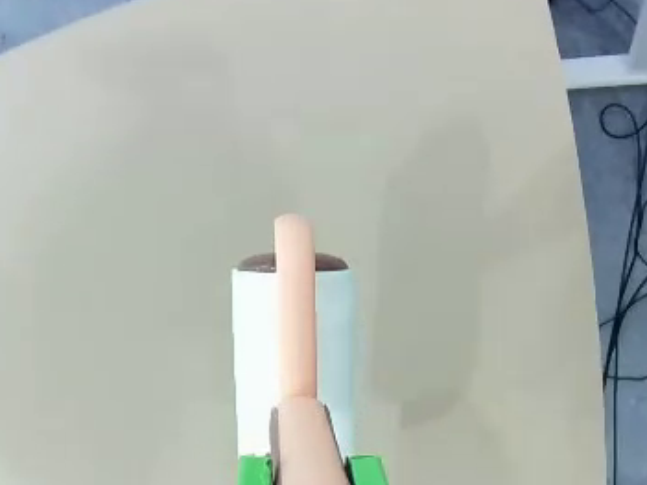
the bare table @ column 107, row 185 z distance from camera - 407 millimetres
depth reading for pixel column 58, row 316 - 410 millimetres
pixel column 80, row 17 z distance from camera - 1515 millimetres
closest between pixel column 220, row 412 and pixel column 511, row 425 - pixel column 511, row 425
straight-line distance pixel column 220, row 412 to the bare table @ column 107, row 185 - 159 millimetres
